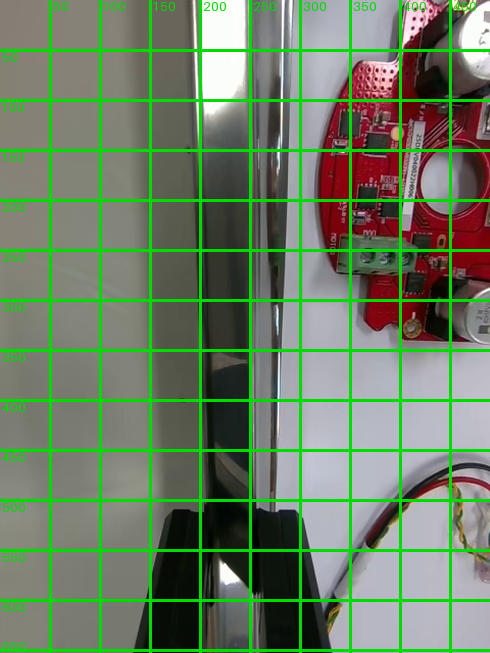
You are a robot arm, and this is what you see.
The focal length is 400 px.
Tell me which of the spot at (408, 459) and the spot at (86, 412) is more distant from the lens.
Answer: That would be the spot at (408, 459).
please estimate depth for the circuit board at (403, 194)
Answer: It's about 11.4 cm away.
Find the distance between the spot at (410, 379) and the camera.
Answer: Maybe 12.9 cm.
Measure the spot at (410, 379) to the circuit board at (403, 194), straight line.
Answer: I'd say 5.7 cm.
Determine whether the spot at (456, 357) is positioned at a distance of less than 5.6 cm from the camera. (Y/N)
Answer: N
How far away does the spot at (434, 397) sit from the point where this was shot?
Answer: The spot at (434, 397) sits about 13.3 cm away.
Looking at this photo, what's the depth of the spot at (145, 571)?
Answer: I'd say 12.3 cm.
